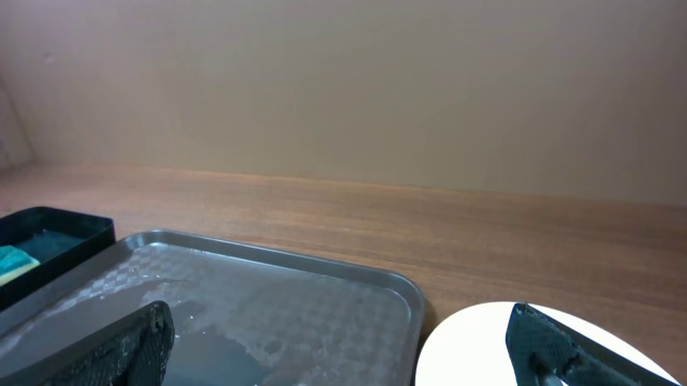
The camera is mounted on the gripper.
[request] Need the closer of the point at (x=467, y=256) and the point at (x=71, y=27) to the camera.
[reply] the point at (x=467, y=256)
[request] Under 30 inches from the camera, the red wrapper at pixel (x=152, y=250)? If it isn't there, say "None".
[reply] None
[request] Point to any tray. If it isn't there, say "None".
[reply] (x=323, y=283)
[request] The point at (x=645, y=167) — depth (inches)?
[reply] 20.2 inches
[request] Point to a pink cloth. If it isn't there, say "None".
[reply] None
